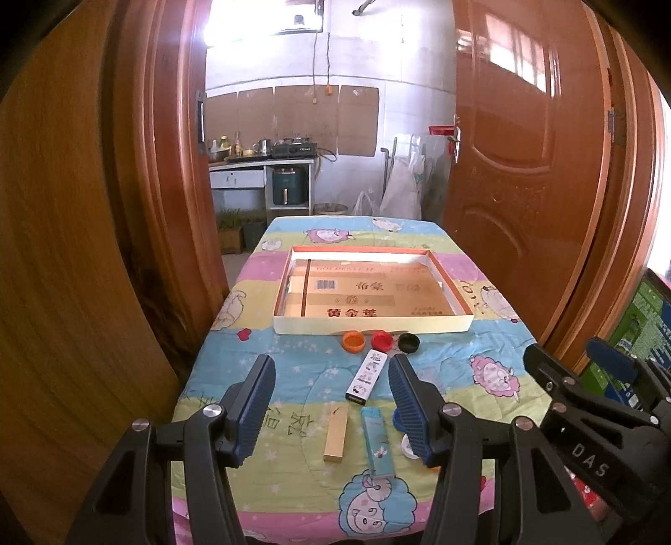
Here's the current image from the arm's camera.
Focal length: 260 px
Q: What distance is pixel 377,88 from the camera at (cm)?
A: 167.1cm.
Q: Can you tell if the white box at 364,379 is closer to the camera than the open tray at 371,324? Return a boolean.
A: True
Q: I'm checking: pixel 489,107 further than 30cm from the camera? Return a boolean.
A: True
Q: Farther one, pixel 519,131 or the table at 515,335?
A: Pixel 519,131.
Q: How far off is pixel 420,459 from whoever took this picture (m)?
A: 0.211m.
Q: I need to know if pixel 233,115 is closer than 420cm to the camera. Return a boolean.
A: True
